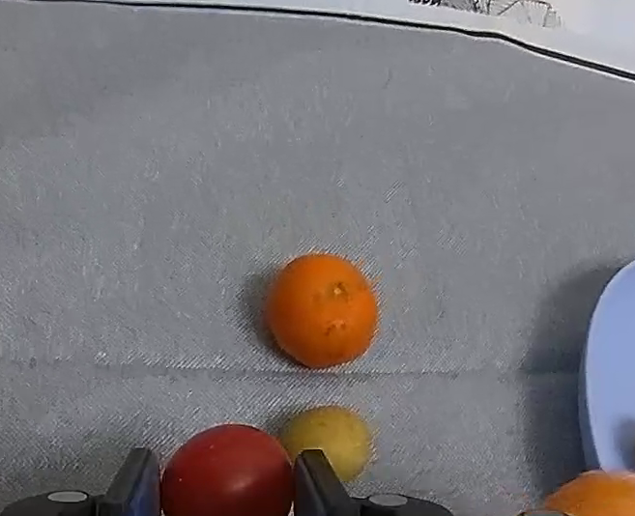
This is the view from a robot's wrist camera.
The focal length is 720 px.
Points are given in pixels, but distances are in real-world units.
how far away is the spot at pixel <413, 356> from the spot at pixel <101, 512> The straight-line distance between the spot at pixel <101, 512> and the spot at pixel <413, 356> is 178 mm.
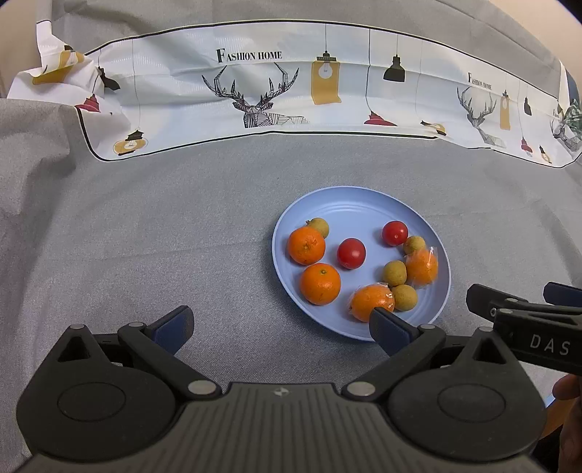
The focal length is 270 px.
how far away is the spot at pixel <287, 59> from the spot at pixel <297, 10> The straight-line distance between the spot at pixel <297, 10> and the spot at pixel <287, 59> is 112 mm.
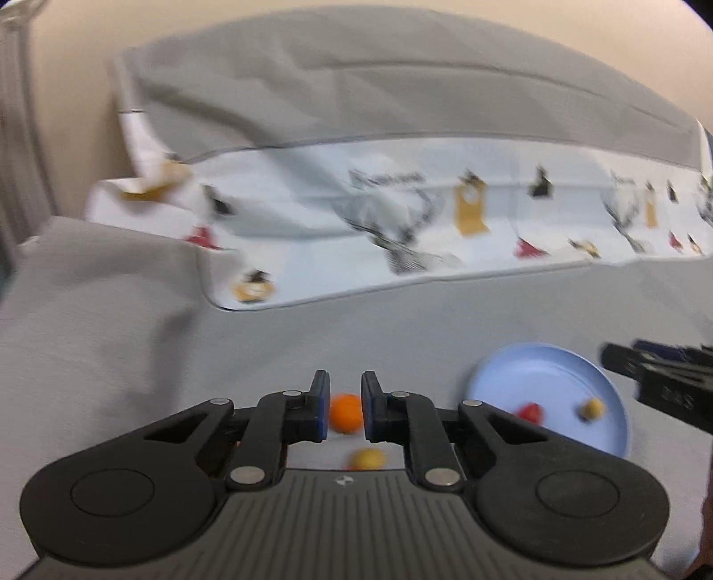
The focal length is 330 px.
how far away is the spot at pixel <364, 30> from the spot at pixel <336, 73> The straight-line distance between the spot at pixel <336, 73> and the spot at pixel <364, 30> is 95 mm.
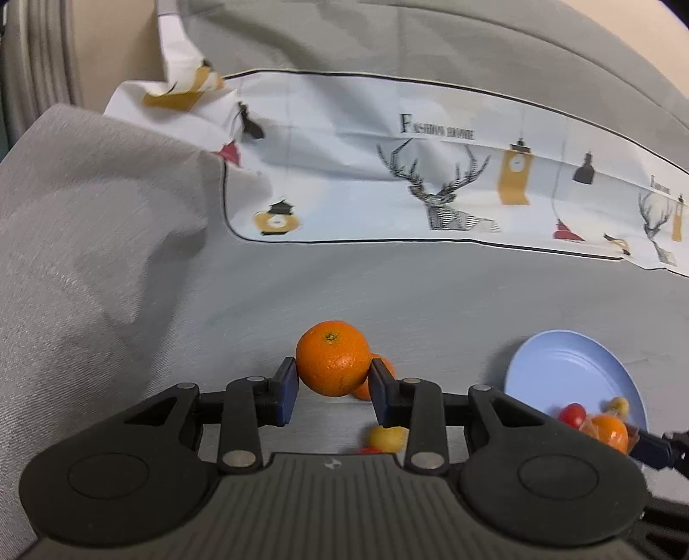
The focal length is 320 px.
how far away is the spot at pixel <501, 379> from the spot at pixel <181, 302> The straight-line distance between the spot at pixel <181, 302> and the spot at pixel <501, 379> is 308 mm.
